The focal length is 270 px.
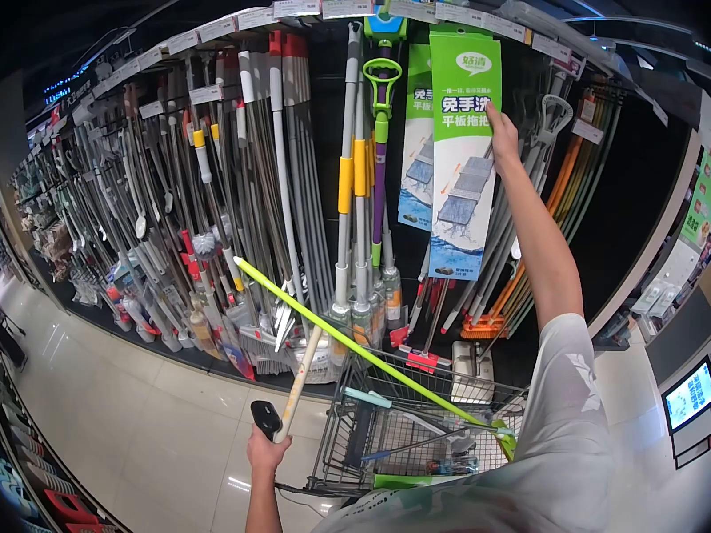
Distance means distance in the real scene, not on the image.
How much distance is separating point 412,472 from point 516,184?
3.396 ft

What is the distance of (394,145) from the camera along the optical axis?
0.70 metres

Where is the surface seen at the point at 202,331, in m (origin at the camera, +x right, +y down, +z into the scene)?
(-0.796, 0.327, 1.227)

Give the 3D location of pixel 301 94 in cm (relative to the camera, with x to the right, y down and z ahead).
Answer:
(-16.2, -51.2, 68.1)

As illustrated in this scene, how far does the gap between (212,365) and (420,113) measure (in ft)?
5.80

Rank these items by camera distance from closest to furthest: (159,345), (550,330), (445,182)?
(550,330) < (445,182) < (159,345)

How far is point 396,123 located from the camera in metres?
0.65

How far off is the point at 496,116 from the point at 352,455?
958mm

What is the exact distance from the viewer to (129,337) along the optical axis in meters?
1.66

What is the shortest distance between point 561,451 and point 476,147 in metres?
0.49

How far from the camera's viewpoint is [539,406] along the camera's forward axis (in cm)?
24.3

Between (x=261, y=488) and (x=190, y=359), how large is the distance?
4.910 feet

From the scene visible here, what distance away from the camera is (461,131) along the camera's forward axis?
0.44 m

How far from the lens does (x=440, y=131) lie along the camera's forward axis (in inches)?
17.73

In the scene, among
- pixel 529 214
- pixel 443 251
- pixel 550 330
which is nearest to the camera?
pixel 550 330

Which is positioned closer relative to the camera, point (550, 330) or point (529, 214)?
point (550, 330)

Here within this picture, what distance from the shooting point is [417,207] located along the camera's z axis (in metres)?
0.80

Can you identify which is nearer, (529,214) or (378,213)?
(529,214)

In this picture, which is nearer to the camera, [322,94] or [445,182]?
[445,182]

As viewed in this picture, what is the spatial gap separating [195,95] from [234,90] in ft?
0.67

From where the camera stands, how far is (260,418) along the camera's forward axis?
1.772 feet

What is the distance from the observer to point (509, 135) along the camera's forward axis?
0.40 metres

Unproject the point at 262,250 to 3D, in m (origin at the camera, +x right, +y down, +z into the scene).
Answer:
(-0.357, -0.064, 1.003)
